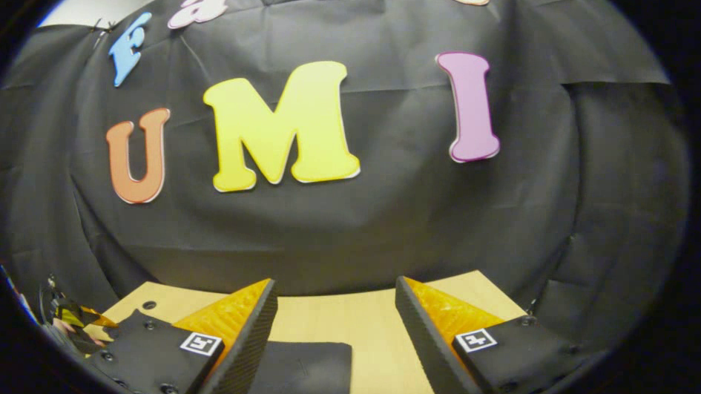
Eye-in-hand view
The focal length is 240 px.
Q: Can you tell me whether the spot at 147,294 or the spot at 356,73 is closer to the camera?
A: the spot at 356,73
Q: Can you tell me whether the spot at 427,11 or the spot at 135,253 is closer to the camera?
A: the spot at 427,11
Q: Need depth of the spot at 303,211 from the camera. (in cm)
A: 58.9 centimetres
